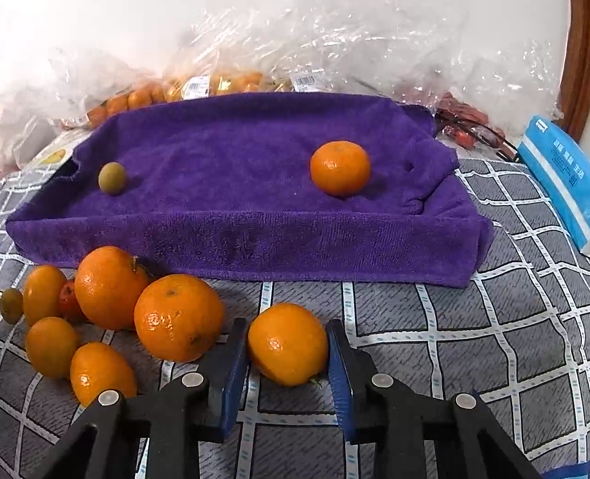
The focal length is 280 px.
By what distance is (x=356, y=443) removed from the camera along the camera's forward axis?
62mm

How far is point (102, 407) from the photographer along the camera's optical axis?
5.4cm

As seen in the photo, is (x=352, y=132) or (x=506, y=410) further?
(x=352, y=132)

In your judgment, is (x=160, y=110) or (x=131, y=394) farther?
(x=160, y=110)

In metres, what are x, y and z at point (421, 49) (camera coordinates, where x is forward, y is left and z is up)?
(0.231, -0.137, 0.207)

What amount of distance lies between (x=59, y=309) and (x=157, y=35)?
48.4 centimetres

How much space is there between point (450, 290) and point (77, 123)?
53.2 centimetres

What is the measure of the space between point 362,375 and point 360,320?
52 mm

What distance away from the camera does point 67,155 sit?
0.961 ft

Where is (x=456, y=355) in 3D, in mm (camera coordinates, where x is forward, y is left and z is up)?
(112, -79, -55)

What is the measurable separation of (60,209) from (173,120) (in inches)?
6.26

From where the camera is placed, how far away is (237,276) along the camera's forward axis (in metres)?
0.144

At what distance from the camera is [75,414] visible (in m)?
0.085

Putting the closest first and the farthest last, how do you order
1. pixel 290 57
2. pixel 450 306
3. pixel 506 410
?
pixel 506 410
pixel 450 306
pixel 290 57

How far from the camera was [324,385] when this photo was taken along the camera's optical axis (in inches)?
4.20

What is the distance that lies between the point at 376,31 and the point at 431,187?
8.26 inches

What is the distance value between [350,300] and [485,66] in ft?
1.456

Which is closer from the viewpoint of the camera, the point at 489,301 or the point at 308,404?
the point at 308,404

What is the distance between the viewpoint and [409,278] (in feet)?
0.458

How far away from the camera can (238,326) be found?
0.352ft

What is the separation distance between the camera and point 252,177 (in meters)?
0.209

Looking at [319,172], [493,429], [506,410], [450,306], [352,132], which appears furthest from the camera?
[352,132]

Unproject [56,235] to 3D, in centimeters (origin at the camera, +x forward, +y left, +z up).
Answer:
(13.4, 15.5, 0.6)
